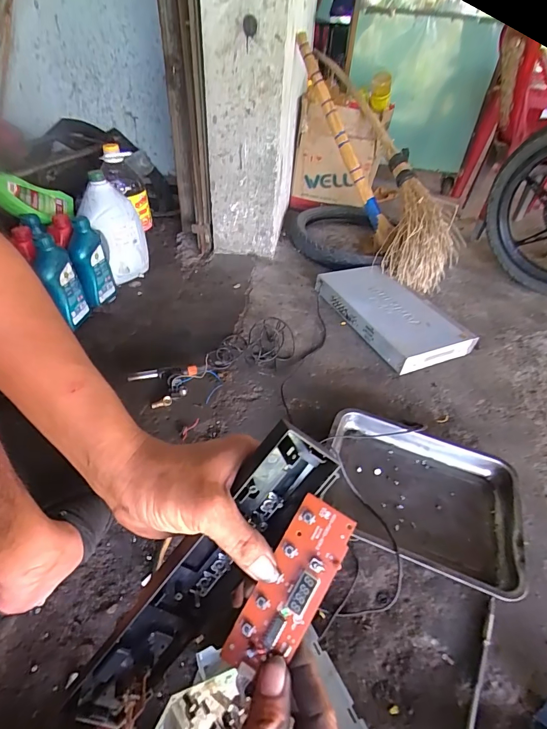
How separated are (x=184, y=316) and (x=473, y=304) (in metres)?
0.92

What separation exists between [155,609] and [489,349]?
106.2 centimetres

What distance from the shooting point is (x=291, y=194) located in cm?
164.7

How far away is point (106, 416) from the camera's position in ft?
0.90

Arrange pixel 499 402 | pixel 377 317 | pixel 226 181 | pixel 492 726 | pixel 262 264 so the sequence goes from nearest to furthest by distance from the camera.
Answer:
pixel 492 726
pixel 499 402
pixel 377 317
pixel 226 181
pixel 262 264

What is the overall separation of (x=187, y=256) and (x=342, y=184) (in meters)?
0.74

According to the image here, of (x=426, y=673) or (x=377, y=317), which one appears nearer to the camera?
(x=426, y=673)

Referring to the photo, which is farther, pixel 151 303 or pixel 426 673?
pixel 151 303

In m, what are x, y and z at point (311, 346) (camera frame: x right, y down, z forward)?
(0.102, -0.048, 0.997)

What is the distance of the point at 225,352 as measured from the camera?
3.027 ft

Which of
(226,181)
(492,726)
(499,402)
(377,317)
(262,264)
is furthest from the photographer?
(262,264)

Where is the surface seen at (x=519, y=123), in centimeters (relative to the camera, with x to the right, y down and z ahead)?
(86.6, -85.0, 133.1)

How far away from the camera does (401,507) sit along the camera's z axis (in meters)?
0.69

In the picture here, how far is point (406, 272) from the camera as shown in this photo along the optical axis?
3.839 ft

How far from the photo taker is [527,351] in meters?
1.07

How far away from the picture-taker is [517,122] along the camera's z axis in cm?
133.6

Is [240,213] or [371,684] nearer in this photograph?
[371,684]

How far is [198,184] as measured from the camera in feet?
3.88

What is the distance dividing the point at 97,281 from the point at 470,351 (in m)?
1.05

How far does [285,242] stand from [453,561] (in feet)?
3.82

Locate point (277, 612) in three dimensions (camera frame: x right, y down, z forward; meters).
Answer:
(0.003, 0.165, 0.252)

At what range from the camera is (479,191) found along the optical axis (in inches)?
67.87

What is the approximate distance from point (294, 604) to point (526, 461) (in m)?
0.74
